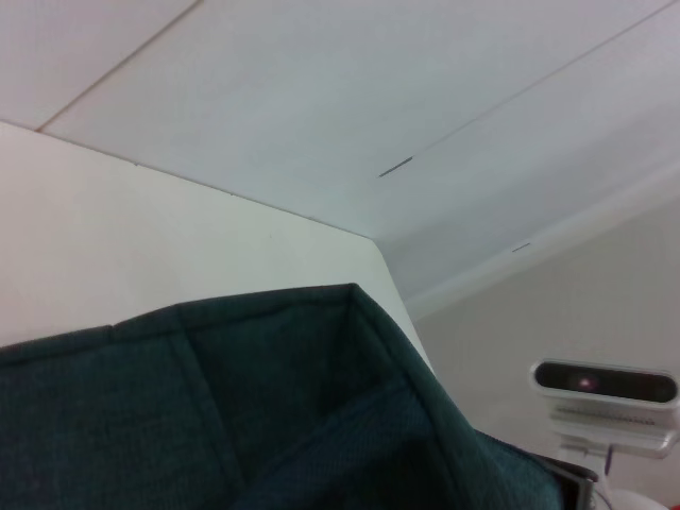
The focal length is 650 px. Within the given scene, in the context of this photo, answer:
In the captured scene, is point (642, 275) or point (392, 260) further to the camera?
point (642, 275)

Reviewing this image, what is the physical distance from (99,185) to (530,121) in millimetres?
467

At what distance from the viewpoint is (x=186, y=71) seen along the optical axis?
0.439 meters

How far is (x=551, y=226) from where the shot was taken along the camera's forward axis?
48.10 inches

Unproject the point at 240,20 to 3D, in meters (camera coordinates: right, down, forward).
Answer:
(-0.058, -0.149, 0.410)

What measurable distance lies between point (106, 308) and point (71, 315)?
3.0cm

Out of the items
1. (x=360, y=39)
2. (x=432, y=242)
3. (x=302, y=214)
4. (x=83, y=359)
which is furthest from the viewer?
(x=432, y=242)

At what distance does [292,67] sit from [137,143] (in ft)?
0.442

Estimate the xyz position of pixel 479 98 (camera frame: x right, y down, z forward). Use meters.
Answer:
(0.140, -0.152, 0.621)

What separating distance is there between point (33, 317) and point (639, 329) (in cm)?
134.0

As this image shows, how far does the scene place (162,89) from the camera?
0.449 m

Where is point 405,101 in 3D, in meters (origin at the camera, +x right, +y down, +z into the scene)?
(0.064, -0.139, 0.578)

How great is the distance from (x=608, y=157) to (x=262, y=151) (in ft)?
1.900

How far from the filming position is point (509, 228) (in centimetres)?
113.5

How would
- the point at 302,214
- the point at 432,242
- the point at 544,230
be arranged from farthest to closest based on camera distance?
the point at 544,230, the point at 432,242, the point at 302,214

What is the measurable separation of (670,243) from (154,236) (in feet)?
4.022

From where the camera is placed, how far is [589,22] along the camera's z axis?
0.553 meters

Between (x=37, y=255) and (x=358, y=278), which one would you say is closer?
(x=37, y=255)

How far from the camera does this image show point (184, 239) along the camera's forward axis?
53.8 centimetres

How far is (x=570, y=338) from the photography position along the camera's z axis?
1.469 metres

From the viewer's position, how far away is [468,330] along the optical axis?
5.121 ft

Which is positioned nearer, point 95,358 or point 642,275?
point 95,358

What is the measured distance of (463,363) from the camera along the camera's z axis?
156.5 cm
